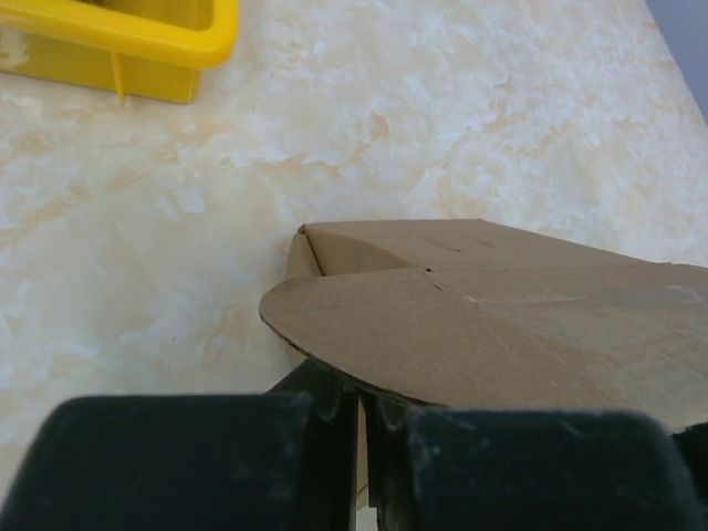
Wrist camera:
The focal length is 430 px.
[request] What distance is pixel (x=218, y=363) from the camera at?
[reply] 21.0 cm
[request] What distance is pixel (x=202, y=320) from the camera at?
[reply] 21.3 cm
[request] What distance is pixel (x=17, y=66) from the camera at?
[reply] 20.2 cm
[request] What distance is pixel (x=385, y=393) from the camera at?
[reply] 7.7 cm
